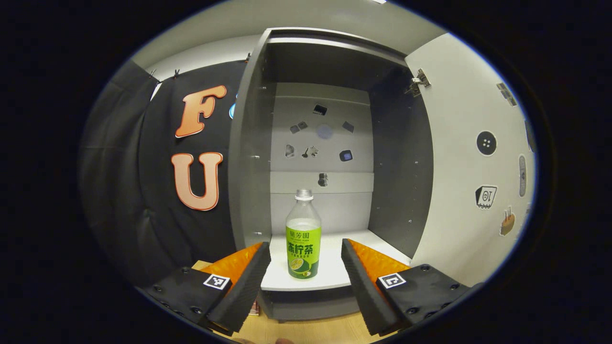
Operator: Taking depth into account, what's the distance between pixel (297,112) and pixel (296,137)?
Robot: around 0.102 m
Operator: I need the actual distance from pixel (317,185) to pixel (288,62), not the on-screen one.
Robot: around 0.453 m
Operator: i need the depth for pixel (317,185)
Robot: around 0.479 m
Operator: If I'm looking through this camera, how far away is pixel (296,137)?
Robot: around 0.482 m
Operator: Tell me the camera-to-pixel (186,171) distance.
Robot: around 0.558 m
